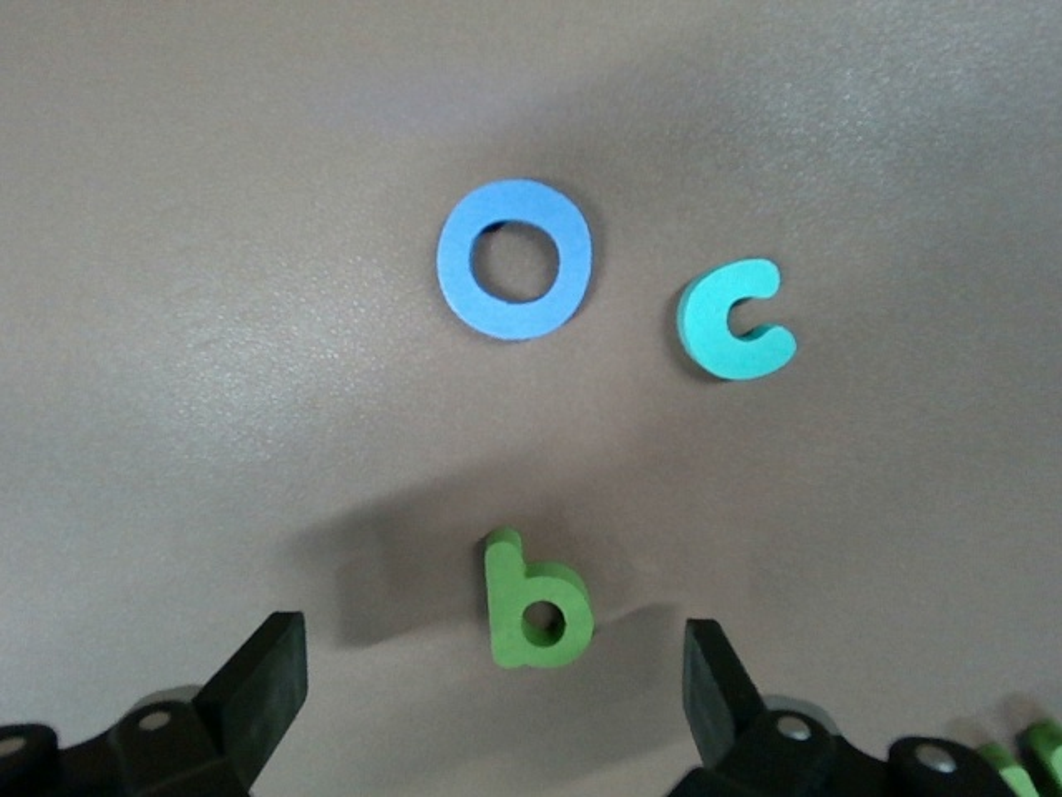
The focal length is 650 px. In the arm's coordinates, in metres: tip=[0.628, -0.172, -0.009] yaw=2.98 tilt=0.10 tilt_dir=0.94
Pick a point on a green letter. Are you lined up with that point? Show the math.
Green letter: at (518, 585)
Spot straight below the gripper: (495, 648)
Error right in the image ≈ 0.007 m
Error up in the image ≈ 0.023 m
Image right, in the arm's axes = (cos(yaw), sin(yaw)) = (cos(2.98), sin(2.98)) = (-0.987, 0.161)
Image up, in the arm's axes = (-sin(yaw), cos(yaw)) = (-0.161, -0.987)
Move = error right × image right + error up × image up = 0.007 × (-0.987, 0.161) + 0.023 × (-0.161, -0.987) = (-0.011, -0.022) m
Target = tip + move = (0.628, -0.172) + (-0.011, -0.022) = (0.617, -0.194) m
Length of the move = √((-0.011)² + (-0.022)²) = 0.025 m
Lined up (within 0.02 m)? 0.025 ≥ 0.02, so no
